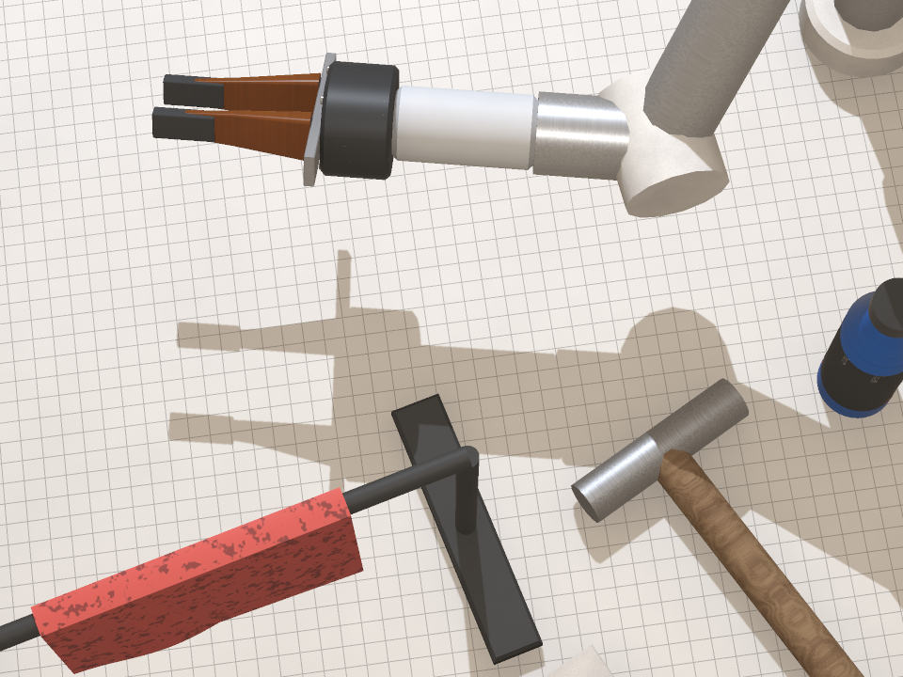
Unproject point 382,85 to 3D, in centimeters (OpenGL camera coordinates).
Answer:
(-3.8, 13.9, -123.9)

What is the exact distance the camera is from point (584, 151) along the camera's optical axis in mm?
1239

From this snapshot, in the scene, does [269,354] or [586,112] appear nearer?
[586,112]

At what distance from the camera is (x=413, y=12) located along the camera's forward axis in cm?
141.7

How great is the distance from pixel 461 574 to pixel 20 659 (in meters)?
0.257

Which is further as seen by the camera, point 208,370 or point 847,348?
point 208,370

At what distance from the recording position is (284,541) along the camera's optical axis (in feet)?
3.738

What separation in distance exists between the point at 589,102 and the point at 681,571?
10.94 inches

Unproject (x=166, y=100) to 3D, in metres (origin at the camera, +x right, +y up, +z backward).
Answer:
(-0.162, 0.135, -1.278)

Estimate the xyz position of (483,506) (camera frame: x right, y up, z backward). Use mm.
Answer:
(18, -97, -1307)

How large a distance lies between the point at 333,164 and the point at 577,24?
0.812 ft

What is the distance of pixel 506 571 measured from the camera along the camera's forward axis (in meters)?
1.295

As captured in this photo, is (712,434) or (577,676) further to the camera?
(712,434)

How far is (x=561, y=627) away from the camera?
129.7 centimetres

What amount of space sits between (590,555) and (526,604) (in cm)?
5.0

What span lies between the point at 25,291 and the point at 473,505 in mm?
318

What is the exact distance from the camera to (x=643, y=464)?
51.16 inches

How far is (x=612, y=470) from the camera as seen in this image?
4.261 ft

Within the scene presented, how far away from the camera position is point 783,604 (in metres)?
1.275

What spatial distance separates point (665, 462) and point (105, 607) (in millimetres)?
349

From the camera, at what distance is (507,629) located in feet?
4.213
